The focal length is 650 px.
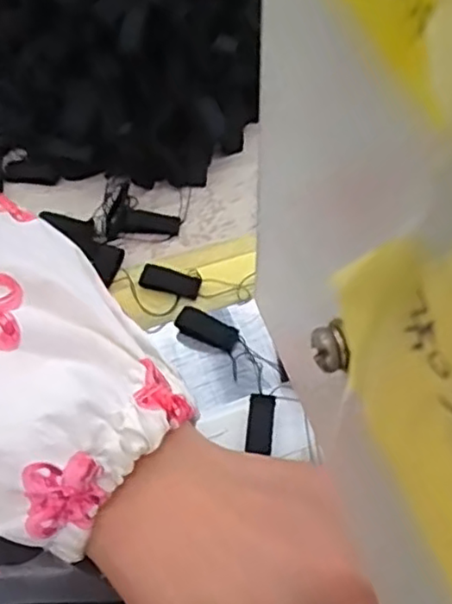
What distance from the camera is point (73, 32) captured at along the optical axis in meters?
0.320

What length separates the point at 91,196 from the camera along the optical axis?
315mm

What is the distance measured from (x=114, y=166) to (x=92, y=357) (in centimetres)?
15.0

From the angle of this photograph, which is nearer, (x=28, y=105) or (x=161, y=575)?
(x=161, y=575)

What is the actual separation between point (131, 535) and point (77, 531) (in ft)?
0.049

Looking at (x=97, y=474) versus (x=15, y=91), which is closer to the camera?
(x=97, y=474)

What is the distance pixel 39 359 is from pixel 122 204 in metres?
0.133

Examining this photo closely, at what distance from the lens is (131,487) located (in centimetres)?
18.0

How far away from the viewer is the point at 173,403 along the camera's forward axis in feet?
0.635

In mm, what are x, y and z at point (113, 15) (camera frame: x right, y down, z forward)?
(-49, -123, 305)

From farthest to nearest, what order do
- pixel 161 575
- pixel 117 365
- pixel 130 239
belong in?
pixel 130 239 → pixel 117 365 → pixel 161 575

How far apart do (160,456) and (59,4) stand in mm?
238

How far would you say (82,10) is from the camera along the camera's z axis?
317 mm

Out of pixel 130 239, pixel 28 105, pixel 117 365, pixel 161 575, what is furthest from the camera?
pixel 28 105

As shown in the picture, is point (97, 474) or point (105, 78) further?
point (105, 78)

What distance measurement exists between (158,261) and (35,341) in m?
0.108

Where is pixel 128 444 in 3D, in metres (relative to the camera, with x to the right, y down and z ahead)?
(-0.027, 0.040, 0.177)

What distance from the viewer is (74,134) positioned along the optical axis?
1.039 feet

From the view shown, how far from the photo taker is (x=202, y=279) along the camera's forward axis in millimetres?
286

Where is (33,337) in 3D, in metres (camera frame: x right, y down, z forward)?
(-0.056, 0.011, 0.190)

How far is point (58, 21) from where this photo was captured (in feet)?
1.079

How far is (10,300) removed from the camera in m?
0.192
